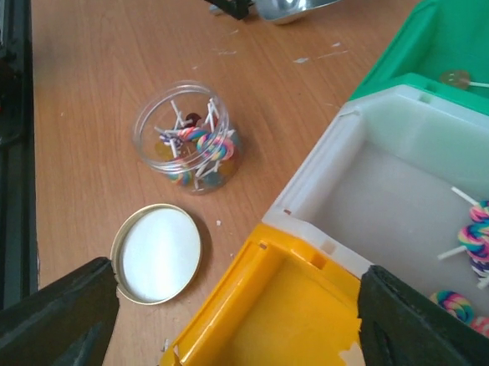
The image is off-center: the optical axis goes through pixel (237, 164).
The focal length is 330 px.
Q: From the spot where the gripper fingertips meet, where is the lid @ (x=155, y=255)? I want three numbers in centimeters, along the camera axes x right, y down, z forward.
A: (-7.3, 4.6, 19.5)
